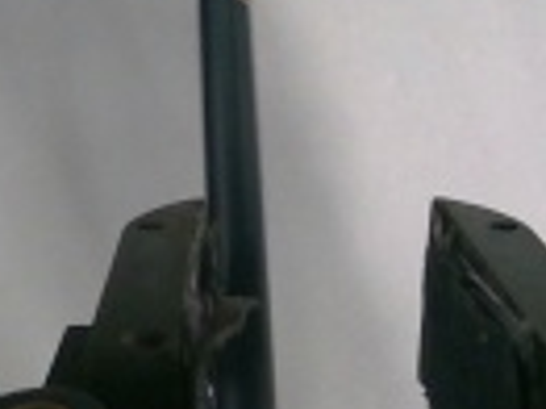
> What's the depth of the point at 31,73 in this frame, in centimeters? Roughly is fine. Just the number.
22
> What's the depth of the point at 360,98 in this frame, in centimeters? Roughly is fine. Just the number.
22
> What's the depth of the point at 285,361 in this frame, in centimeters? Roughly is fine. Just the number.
23
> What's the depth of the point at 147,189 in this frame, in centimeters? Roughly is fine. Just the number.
23
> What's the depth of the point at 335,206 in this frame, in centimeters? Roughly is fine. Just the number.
22
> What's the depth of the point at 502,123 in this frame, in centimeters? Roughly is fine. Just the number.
21
